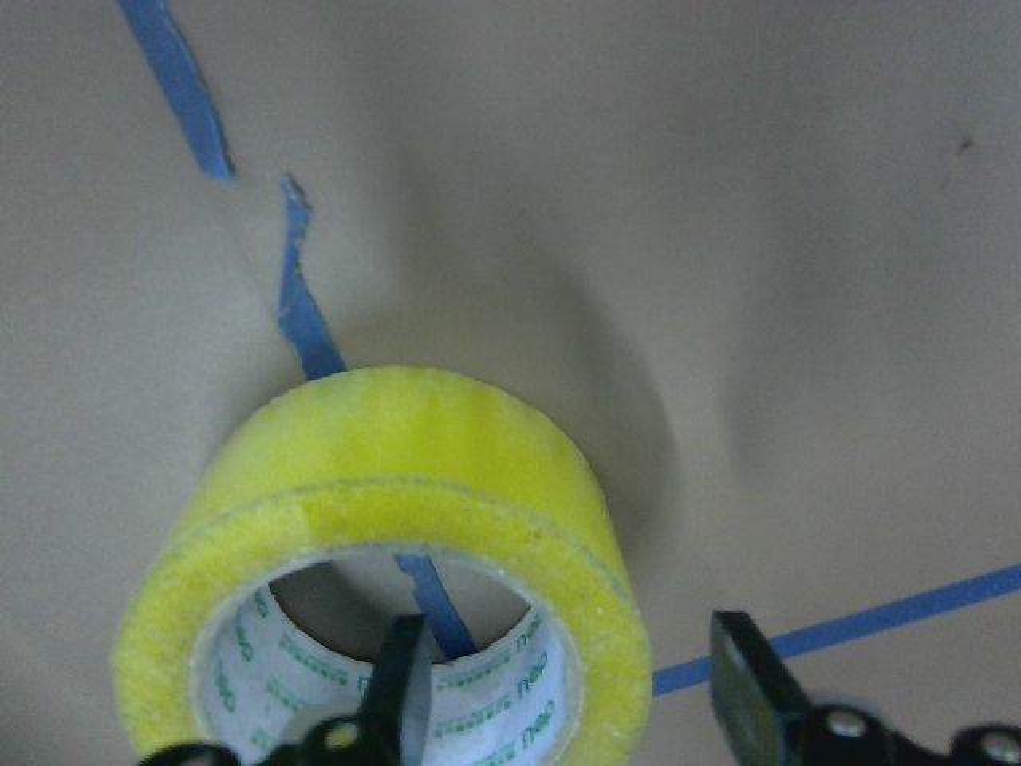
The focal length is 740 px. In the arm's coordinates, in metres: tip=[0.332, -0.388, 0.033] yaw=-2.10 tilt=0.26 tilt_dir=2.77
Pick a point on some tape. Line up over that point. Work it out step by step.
Tape: at (399, 461)
Going straight down, the gripper lands at: (568, 650)
Offset right in the picture ≈ -0.033 m
Offset up in the picture ≈ 0.047 m
Picture right, in the arm's axes = (cos(yaw), sin(yaw)) = (cos(-2.10), sin(-2.10)) = (-0.505, -0.863)
Picture up, in the arm's axes = (-sin(yaw), cos(yaw)) = (0.863, -0.505)
Move = offset right × picture right + offset up × picture up = -0.033 × (-0.505, -0.863) + 0.047 × (0.863, -0.505) = (0.057, 0.005) m
New position = tip + move = (0.332, -0.388) + (0.057, 0.005) = (0.389, -0.383) m
Length of the move = √(0.057² + 0.005²) = 0.057 m
Lined up before the move (within 0.02 m)? 0.057 ≥ 0.02, so no
